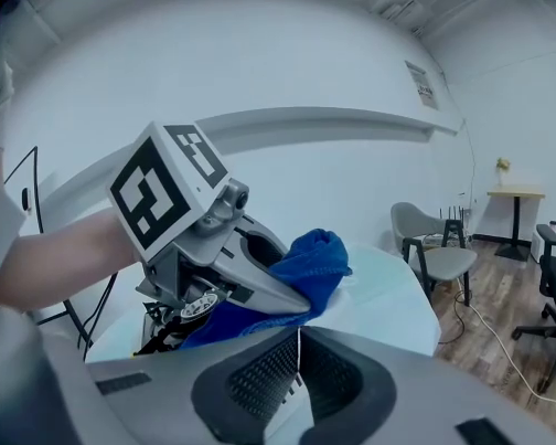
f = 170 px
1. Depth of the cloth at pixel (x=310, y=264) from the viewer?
13.8 cm.
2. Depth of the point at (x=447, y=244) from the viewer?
85.8 cm.
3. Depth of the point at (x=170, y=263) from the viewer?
10.9 cm.
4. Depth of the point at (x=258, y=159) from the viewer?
97.2 cm.
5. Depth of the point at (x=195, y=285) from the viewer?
14.1 cm.
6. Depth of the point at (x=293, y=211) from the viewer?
102.6 cm.
